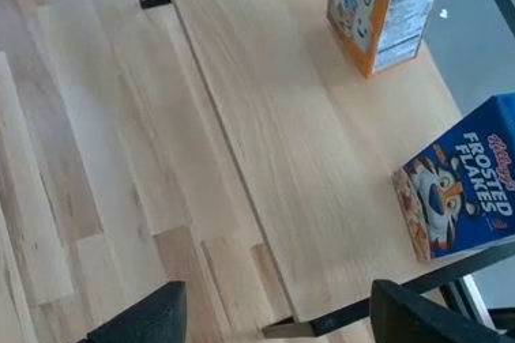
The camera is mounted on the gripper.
The lateral move that lines the hand up with the orange-red cardboard cereal box seen at (378,6) is 0.080 meters to the right.
The lateral move that lines the hand up with the small blue cardboard cereal box seen at (499,183) is 0.129 meters to the right.
Along where the gripper points, the separation between its tips and the small blue cardboard cereal box seen at (499,183) is 0.137 meters.
In this image, the depth of the orange-red cardboard cereal box seen at (378,6) is roughly 0.294 meters.
Relative to where the jaws point in the wrist view, the orange-red cardboard cereal box seen at (378,6) is 0.088 meters up.
